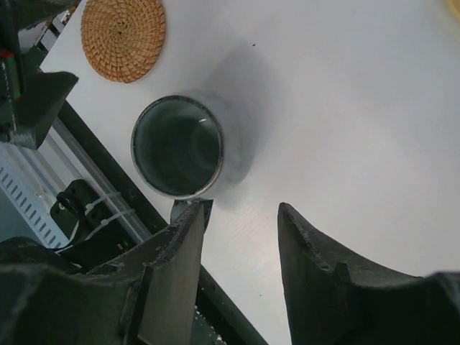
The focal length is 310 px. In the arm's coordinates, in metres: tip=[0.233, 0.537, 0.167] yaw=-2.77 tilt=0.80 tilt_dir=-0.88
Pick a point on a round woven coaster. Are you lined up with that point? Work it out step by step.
Round woven coaster: at (121, 23)
Where the gripper would land if lowered vertically: (292, 168)
Error right in the picture ≈ -0.184 m
Error up in the picture ≈ 0.148 m
Picture right, in the arm's axes = (cos(yaw), sin(yaw)) = (cos(-2.77), sin(-2.77)) = (-0.932, -0.363)
Picture up, in the arm's axes = (-sin(yaw), cos(yaw)) = (0.363, -0.932)
Move = error right × picture right + error up × picture up = -0.184 × (-0.932, -0.363) + 0.148 × (0.363, -0.932) = (0.225, -0.071) m
Goal = tip + move = (0.233, 0.537) + (0.225, -0.071) = (0.458, 0.466) m
Distance to move = √(0.225² + (-0.071)²) = 0.236 m
Lined up (within 0.02 m)? 0.236 ≥ 0.02, so no
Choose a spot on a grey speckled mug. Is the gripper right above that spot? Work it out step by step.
Grey speckled mug: at (191, 154)
Where the gripper would land if lowered vertically: (292, 168)
Error right in the picture ≈ -0.102 m
Error up in the picture ≈ 0.011 m
Picture right, in the arm's axes = (cos(yaw), sin(yaw)) = (cos(-2.77), sin(-2.77)) = (-0.932, -0.363)
Picture up, in the arm's axes = (-sin(yaw), cos(yaw)) = (0.363, -0.932)
Move = error right × picture right + error up × picture up = -0.102 × (-0.932, -0.363) + 0.011 × (0.363, -0.932) = (0.099, 0.027) m
Goal = tip + move = (0.233, 0.537) + (0.099, 0.027) = (0.332, 0.564) m
Distance to move = √(0.099² + 0.027²) = 0.103 m
Lined up (within 0.02 m)? 0.103 ≥ 0.02, so no
